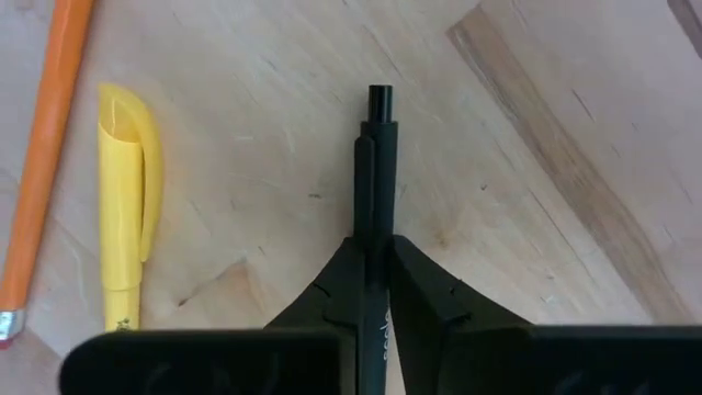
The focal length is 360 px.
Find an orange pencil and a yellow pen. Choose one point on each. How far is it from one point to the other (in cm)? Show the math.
Orange pencil: at (45, 165), depth ~ 9.0 cm
Yellow pen: at (125, 219), depth ~ 9.3 cm
Gap in the image plane ~ 2.3 cm
Depth gap = 9.3 - 9.0 = 0.3 cm
Total distance = sqrt(gap in the image plane**2 + depth gap**2) = sqrt(2.3**2 + 0.3**2) = 2.3 cm
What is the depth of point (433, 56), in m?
0.078
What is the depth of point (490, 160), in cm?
8.3
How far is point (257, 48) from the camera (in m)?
0.080
